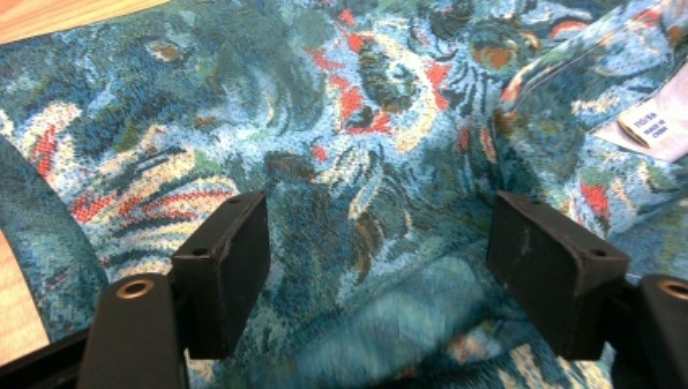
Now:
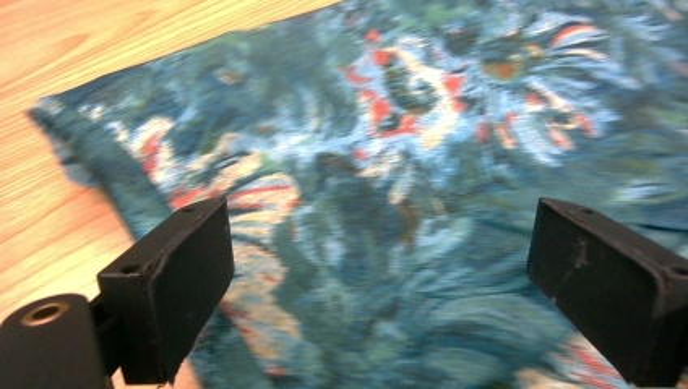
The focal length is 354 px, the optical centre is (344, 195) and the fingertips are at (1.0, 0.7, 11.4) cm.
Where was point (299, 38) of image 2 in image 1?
[259, 11]
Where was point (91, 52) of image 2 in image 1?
out of view
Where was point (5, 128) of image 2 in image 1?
out of view
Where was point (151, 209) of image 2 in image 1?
[42, 224]
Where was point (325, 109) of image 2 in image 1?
[283, 97]
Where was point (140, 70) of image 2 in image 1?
[44, 41]
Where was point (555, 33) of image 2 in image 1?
[554, 24]
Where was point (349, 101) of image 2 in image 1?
[314, 89]
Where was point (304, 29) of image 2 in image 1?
[265, 1]
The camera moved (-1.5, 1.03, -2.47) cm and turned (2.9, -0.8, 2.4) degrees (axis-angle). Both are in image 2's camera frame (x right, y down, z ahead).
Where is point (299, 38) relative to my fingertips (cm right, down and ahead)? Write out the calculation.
Same point in image 1: (259, 11)
Lens distortion: small
With the camera's turn undone = (259, 11) rotated by (-2.9, 0.8, -2.4) degrees = (259, 37)
Disparity in x = 259 - 299 = -40 px
Pixels from centre = 259 - 344 = -85 px
Depth = (focal length · move right - pixels from centre · move ahead) / disparity = (354 · (-1.5) - (-85) · (-2.47)) / (-40) = (-531 - 209.95) / (-40) = -740.95 / (-40) = 18.5 cm
Right of the camera = (x - centre x) · depth / focal length = (299 - 344) · 18.5 / 354 = -2.4 cm
Down from the camera = (y - centre y) · depth / focal length = (38 - 195) · 18.5 / 354 = -8.2 cm
From the fingertips = (right, down, depth) - fingertips = (-2.4, -8.2, 18.5) - (1.0, 0.7, 11.4) = (-3.4, -8.9, 7.1) cm
Between the fingers? no
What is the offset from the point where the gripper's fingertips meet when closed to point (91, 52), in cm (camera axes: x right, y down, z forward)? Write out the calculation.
Same point in image 1: out of view, so can't triangulate
Depth by eye ≈ 18.2 cm
Right of the camera ≈ -13.2 cm
Down from the camera ≈ -7.4 cm
From the fingertips = (right, down, depth) - fingertips = (-13.2, -7.4, 18.2) - (1.0, 0.7, 11.4) = (-14.2, -8.1, 6.8) cm
Between the fingers? no
